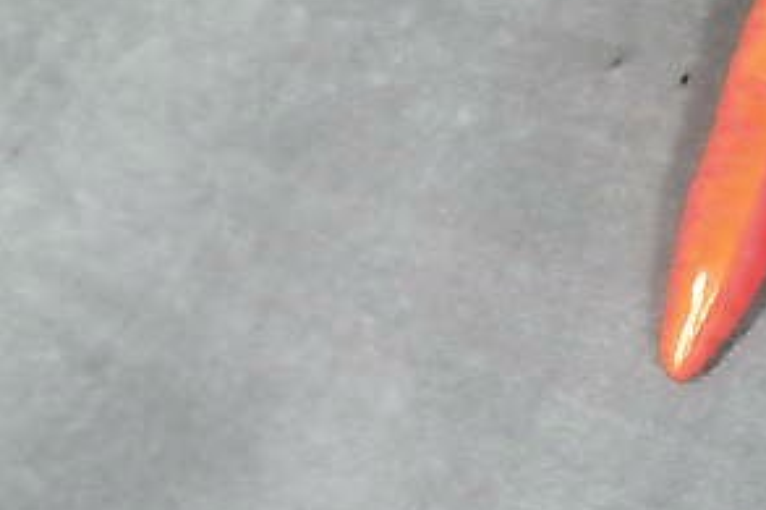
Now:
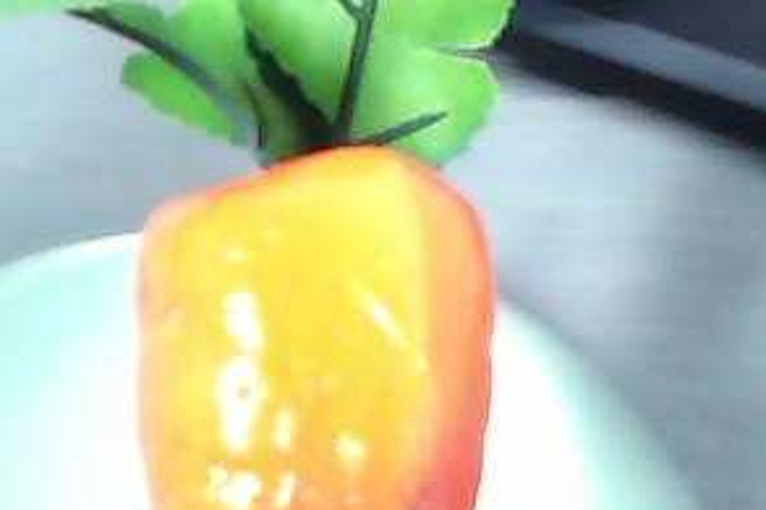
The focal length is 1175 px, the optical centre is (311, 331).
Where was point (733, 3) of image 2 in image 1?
out of view
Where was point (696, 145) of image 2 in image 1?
out of view
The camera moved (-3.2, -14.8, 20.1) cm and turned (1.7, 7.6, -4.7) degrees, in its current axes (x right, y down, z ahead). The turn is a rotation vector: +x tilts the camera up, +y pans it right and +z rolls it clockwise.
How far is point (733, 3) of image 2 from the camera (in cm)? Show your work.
Same point in image 1: out of view, so can't triangulate
Depth ≈ 28.9 cm
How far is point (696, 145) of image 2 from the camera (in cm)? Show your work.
Same point in image 1: out of view, so can't triangulate
Depth ≈ 28.3 cm
